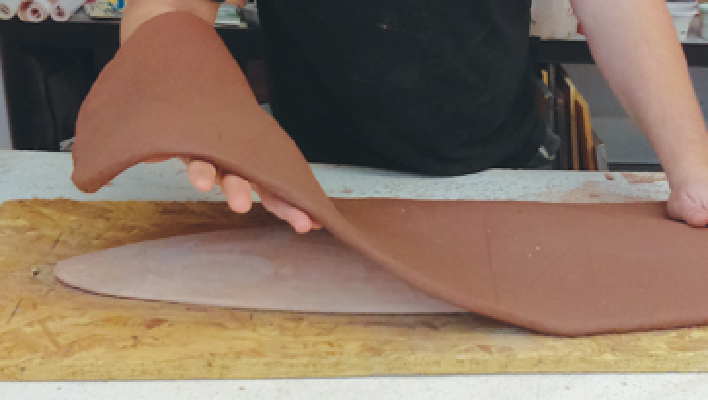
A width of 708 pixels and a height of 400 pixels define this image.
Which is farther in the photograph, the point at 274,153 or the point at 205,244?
the point at 205,244

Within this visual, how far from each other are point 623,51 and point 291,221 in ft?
2.28

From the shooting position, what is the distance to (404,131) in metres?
1.35

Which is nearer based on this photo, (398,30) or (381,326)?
(381,326)

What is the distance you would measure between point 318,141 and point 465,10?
1.20 feet

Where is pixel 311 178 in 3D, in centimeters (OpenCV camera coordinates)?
(-5, -2, 91)

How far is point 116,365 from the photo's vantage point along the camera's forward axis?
2.76 feet

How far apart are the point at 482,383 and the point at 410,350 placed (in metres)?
0.09

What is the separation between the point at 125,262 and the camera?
101cm

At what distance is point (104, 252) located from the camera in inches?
41.0

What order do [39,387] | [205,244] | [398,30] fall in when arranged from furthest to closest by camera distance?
[398,30]
[205,244]
[39,387]

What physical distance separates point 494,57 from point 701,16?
1.40 meters

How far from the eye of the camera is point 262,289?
0.94m

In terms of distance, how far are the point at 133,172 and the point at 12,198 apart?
0.62 ft

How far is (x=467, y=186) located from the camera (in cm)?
133

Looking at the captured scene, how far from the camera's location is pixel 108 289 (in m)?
0.96

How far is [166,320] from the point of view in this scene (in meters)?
0.91

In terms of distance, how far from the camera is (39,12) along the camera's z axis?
2340mm

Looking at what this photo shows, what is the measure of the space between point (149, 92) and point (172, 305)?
0.25 metres

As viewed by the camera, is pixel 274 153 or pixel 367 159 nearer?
pixel 274 153

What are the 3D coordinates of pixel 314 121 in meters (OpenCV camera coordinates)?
(-0.07, -0.14, 1.44)

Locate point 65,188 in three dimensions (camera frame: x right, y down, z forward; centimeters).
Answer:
(-47, -2, 132)

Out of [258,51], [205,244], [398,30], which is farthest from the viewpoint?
[258,51]
